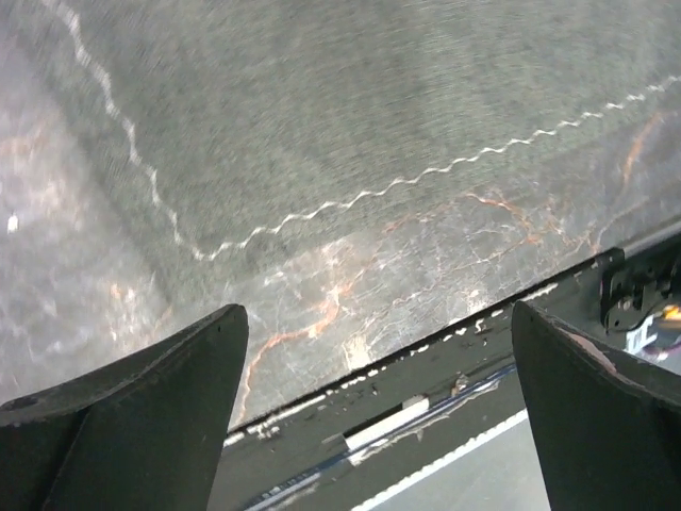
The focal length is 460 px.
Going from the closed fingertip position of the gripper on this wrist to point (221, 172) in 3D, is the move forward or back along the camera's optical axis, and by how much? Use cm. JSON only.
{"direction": "forward", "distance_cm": 9.1}

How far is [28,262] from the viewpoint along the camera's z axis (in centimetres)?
22.4

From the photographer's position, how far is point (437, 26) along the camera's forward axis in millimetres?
253

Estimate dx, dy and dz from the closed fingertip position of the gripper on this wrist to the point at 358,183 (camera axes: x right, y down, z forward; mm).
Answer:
(-1, -61, 120)

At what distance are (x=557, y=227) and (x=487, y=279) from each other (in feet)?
0.230

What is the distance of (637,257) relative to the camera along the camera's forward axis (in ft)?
1.255

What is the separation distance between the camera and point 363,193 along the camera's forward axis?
272mm

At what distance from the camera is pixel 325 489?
33.7 centimetres

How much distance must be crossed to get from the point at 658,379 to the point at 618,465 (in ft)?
0.057

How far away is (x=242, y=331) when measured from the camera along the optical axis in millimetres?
146

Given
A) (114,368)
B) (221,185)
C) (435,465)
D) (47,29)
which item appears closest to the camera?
(114,368)

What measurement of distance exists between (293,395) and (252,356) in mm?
43

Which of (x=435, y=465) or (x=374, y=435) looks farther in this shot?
(x=435, y=465)

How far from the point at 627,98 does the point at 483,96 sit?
0.133 m

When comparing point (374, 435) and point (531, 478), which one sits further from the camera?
point (531, 478)

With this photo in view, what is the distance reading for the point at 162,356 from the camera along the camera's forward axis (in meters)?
0.102

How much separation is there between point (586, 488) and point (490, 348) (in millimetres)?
276

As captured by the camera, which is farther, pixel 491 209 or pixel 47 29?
pixel 491 209

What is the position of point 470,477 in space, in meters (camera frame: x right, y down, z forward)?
(0.117, 0.199, 0.401)

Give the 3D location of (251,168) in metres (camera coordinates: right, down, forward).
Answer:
(-0.046, -0.045, 0.245)

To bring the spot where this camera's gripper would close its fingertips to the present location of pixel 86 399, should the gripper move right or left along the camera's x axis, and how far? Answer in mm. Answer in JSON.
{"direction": "left", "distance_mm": 53}

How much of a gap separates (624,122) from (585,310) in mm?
159

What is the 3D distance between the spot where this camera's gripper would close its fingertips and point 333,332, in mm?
153

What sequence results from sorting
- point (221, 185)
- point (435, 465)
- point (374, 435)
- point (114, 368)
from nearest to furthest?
point (114, 368) < point (221, 185) < point (374, 435) < point (435, 465)

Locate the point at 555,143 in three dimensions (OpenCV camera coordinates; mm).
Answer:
(152, -79, 312)

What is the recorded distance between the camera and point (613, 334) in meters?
0.405

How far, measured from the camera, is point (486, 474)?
0.409 meters
